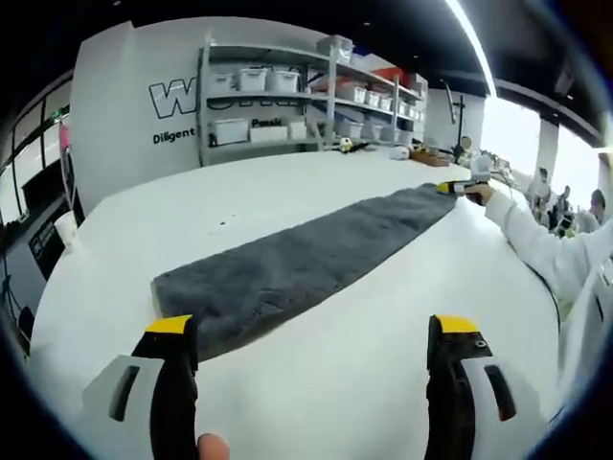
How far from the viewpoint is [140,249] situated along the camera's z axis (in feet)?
0.87

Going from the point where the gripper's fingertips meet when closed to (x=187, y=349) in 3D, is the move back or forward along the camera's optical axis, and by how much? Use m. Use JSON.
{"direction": "back", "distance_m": 0.053}

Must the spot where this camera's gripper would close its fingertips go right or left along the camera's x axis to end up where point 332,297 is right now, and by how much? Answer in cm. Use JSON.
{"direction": "right", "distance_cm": 2.8}

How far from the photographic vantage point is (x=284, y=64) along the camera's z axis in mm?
2114

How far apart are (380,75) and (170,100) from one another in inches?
155.49

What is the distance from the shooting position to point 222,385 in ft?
0.39

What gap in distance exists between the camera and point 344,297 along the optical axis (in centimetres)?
21.5

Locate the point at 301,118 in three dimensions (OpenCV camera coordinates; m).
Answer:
(-0.114, -1.432, 2.339)

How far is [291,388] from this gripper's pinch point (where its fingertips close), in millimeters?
77

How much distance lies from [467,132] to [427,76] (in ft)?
6.27

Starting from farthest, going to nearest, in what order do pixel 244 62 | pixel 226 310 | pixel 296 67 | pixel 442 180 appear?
pixel 296 67
pixel 244 62
pixel 442 180
pixel 226 310

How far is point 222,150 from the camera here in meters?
1.78

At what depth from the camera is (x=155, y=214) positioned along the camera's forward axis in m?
0.38

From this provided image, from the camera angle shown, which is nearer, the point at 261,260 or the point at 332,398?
the point at 332,398

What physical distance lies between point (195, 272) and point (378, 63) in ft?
15.77

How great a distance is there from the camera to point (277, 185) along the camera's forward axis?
21.49 inches

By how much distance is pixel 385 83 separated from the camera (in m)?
2.73

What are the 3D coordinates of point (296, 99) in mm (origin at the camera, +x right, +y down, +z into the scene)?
(-196, -1873, 2485)

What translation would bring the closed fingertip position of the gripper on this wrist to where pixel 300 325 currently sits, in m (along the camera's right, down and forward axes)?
(-0.007, 0.042, 0.058)

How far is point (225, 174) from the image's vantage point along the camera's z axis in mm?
660

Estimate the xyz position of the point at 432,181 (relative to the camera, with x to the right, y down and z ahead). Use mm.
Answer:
(499, -196, 706)

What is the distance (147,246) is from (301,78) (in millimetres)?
3035

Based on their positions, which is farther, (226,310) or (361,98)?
(361,98)

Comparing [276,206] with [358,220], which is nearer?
[358,220]

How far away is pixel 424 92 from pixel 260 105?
4.08 m

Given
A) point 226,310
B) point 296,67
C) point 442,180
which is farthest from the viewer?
point 296,67

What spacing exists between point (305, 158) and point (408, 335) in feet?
2.85
